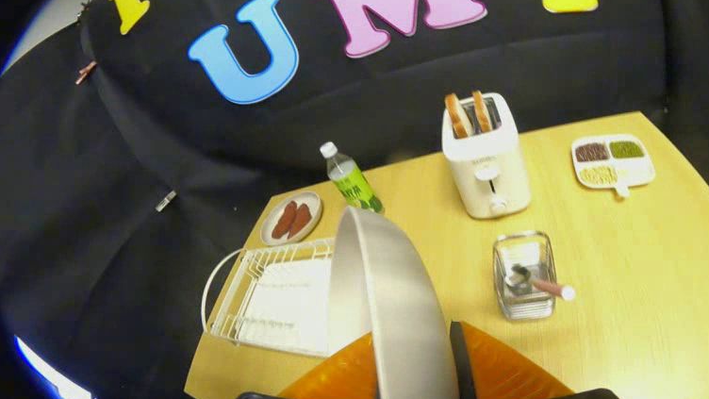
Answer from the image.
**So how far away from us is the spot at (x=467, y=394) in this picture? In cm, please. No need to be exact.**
7 cm

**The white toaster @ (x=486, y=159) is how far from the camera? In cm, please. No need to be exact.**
42 cm

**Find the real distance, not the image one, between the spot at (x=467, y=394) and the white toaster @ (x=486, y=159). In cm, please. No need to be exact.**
40 cm

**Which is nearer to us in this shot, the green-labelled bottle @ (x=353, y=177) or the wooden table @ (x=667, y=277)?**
the wooden table

